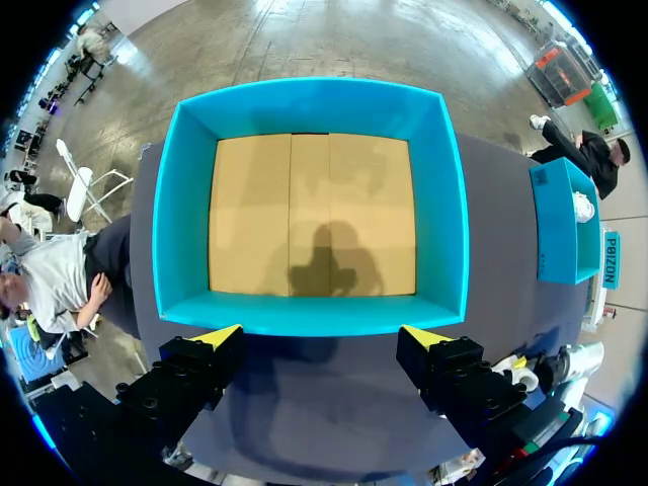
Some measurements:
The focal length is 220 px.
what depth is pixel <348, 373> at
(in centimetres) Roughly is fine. 34 cm
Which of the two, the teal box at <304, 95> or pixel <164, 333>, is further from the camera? pixel <164, 333>
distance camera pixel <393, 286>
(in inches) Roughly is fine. 13 in
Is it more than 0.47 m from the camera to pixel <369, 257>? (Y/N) N
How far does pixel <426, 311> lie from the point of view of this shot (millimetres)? 239 mm
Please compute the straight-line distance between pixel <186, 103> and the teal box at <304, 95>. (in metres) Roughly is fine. 0.17 m
